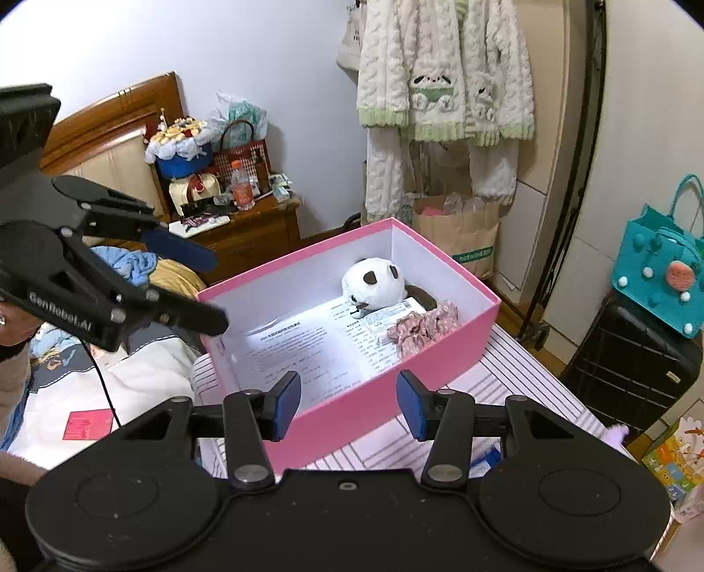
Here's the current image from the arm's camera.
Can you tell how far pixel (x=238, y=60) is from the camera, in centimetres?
roughly 92.3 cm

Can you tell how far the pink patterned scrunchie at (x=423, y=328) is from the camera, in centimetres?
roughly 38.2 cm

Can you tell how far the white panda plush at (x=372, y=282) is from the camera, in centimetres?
roughly 40.0 cm

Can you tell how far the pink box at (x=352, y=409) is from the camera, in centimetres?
roughly 27.6 cm

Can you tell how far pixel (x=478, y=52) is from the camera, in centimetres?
roughly 64.3 cm

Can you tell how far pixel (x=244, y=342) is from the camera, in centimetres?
roughly 41.8 cm

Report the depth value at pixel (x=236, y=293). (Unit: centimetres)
roughly 37.8 cm

